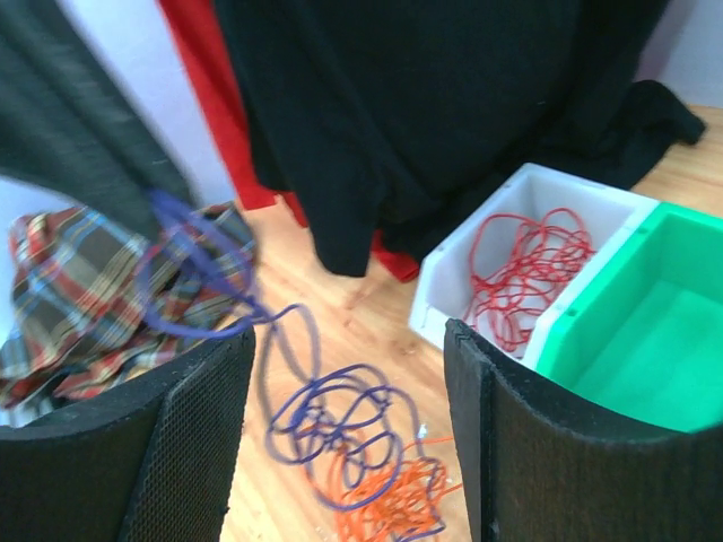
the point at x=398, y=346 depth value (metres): 0.46
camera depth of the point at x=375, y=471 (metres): 0.37
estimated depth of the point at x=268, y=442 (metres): 0.43
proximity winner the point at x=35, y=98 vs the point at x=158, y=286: point at x=35, y=98
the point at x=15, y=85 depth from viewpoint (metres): 0.09
